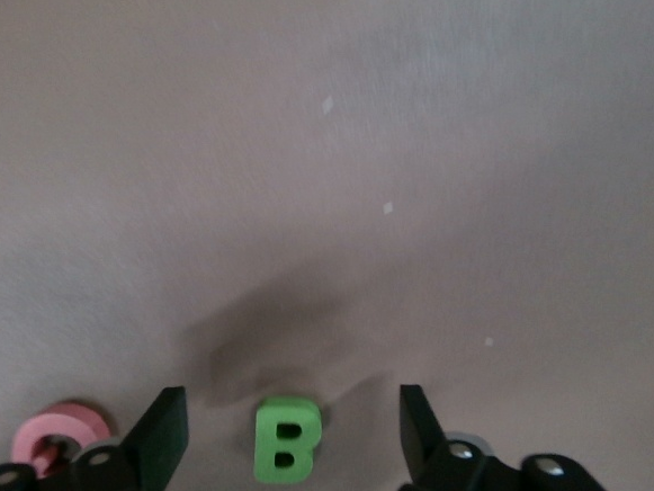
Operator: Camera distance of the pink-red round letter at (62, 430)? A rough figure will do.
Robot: around 16 cm
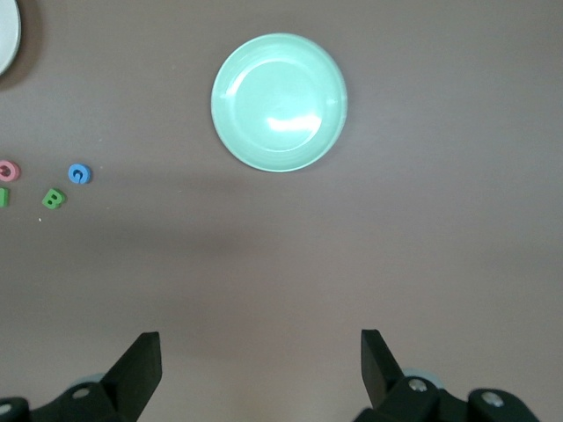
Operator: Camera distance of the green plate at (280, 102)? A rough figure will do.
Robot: around 52 cm
